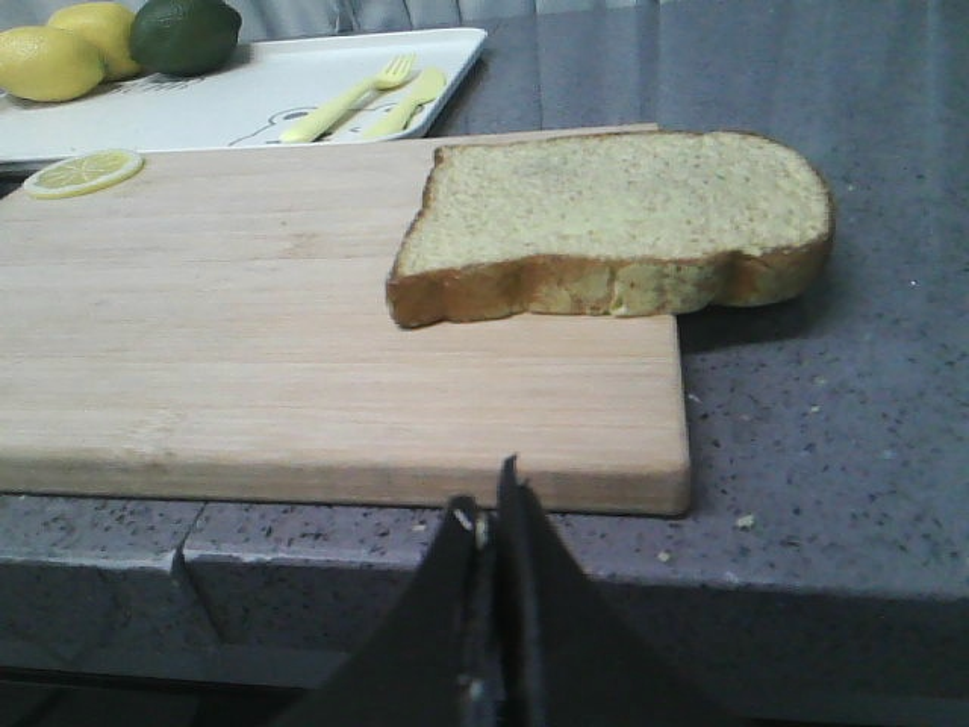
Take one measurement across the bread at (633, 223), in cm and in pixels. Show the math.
True size ≈ 13.8 cm
Edge pixels: (405, 236), (832, 213)
Size in the image = √((832 − 405)² + (236 − 213)²) = 428 px
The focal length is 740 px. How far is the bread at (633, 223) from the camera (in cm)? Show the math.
Depth = focal length × true size ÷ size in the image = 740 × 13.8 ÷ 428 = 23.9 cm
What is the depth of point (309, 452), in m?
0.194
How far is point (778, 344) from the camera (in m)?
0.238
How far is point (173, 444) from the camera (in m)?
0.203
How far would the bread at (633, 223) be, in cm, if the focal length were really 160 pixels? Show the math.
Depth = focal length × true size ÷ size in the image = 160 × 13.8 ÷ 428 = 5.2 cm
